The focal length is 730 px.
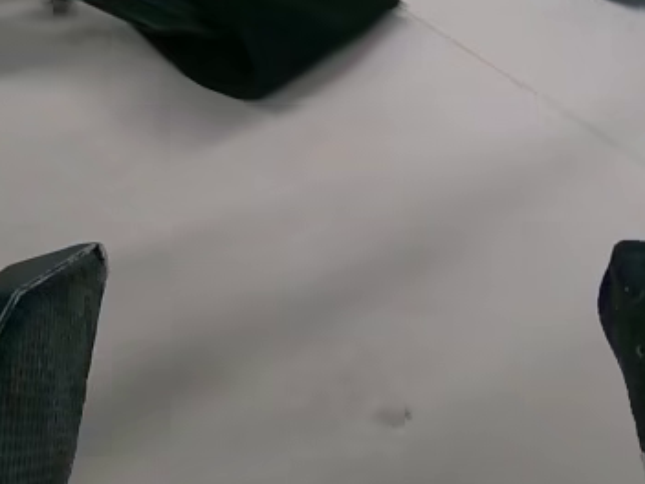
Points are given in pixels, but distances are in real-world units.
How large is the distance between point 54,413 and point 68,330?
0.034 feet

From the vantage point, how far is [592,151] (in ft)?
1.203

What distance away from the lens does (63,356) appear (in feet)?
0.273

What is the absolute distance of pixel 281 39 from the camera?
355 mm

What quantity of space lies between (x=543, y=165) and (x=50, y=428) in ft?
1.012

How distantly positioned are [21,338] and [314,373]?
0.169m

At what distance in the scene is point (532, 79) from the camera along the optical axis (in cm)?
41.6

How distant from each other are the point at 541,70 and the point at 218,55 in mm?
195

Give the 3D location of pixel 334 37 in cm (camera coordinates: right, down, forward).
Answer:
(0.6, -10.8, 37.8)

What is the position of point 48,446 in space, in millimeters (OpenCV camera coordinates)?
(-29, 22, 77)

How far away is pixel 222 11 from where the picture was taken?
1.163ft

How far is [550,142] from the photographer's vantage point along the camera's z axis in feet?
1.205

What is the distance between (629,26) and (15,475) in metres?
0.517

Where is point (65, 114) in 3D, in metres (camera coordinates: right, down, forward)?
(-0.116, -0.057, 0.317)

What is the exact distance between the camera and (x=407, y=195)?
315mm

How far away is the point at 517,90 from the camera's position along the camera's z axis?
0.404 metres

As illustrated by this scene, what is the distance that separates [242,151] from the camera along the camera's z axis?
0.322 m
